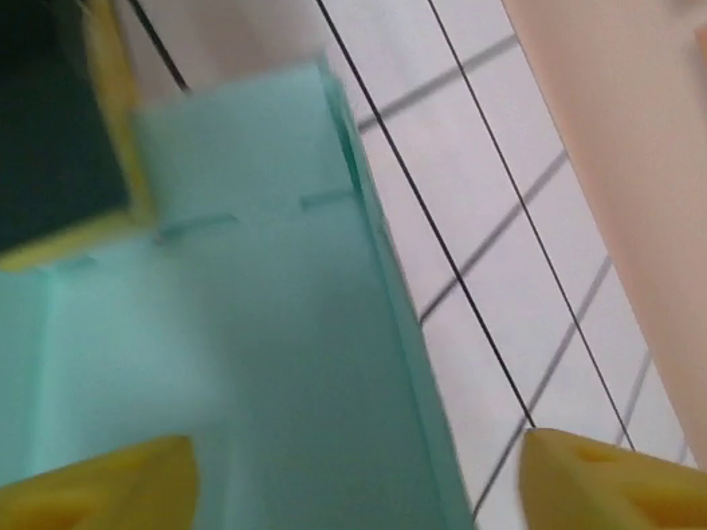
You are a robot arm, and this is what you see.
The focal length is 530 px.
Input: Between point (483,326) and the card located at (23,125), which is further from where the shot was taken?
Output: Point (483,326) is the more distant one.
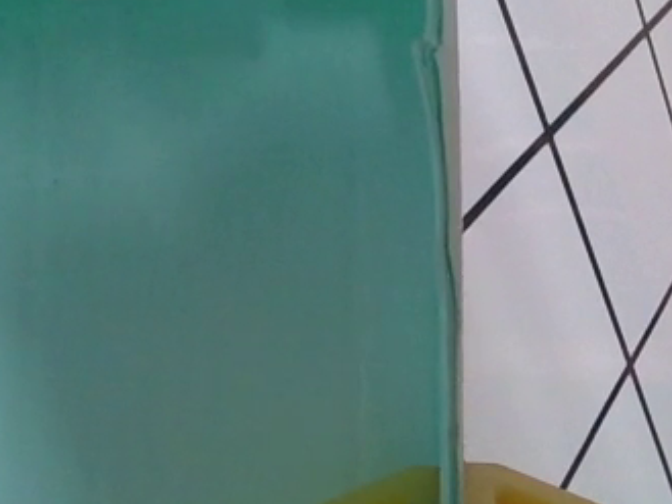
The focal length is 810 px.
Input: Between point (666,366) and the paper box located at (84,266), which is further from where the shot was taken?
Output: Point (666,366) is the more distant one.
